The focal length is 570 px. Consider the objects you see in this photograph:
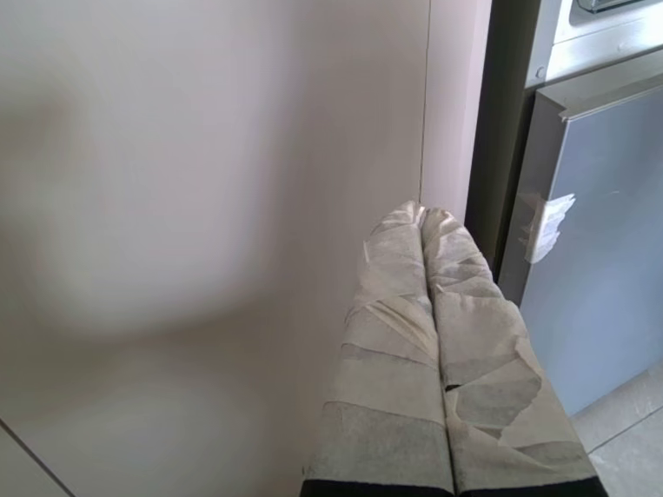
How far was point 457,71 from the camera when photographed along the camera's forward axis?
1.753ft

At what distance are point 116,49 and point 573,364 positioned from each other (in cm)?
81.4

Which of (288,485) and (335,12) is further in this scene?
(288,485)

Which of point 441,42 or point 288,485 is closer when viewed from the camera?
point 441,42

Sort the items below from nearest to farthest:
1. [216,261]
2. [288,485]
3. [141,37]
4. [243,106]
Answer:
[141,37]
[243,106]
[216,261]
[288,485]

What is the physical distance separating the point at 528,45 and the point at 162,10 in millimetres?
332

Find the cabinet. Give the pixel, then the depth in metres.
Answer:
(119,198), 0.459 metres

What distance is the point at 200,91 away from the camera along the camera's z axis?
0.43 m

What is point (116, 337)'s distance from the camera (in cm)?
54.8

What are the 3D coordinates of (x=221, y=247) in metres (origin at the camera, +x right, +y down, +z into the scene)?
(-0.102, -0.002, 0.535)

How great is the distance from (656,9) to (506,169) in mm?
223

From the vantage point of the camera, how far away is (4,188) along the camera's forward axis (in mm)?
416

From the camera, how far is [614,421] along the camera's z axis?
1107 mm

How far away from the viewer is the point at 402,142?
0.56 meters

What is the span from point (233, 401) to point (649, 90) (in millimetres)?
566

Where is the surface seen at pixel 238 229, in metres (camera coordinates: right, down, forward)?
(-0.086, -0.018, 0.533)

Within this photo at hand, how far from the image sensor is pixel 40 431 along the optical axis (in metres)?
0.58

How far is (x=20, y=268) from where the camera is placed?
0.46 m
